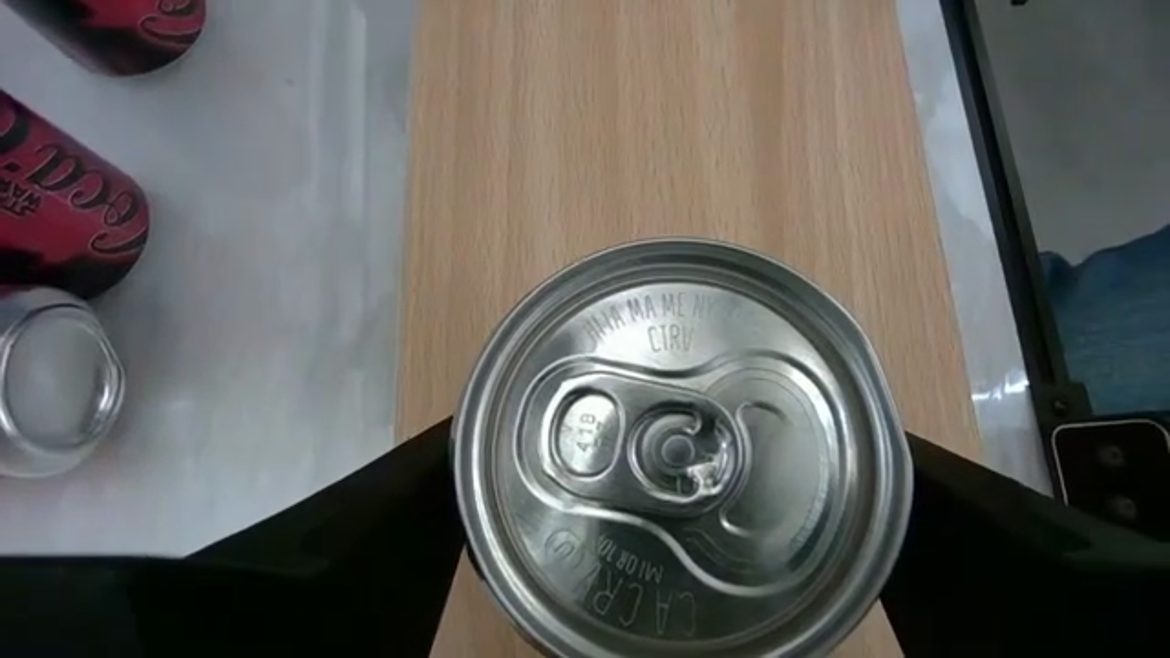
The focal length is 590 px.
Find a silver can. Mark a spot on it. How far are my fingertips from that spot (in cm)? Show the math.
Where the fingertips would meet: at (644, 437), depth ≈ 11.0 cm
Silver can: at (63, 381), depth ≈ 19.8 cm
Ahead = object depth − fingertip depth = 19.8 − 11.0 = 8.8 cm
Right of the fingertips ≈ -18.8 cm
Down from the fingertips ≈ -0.3 cm
Total distance = √(ahead² + right² + down²) = √(8.8² + (-18.8)² + (-0.3)²) = 20.8 cm
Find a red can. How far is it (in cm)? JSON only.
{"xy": [75, 211], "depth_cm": 20.8}
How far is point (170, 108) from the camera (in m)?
0.263
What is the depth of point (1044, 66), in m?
1.115
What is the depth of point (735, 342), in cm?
8.7
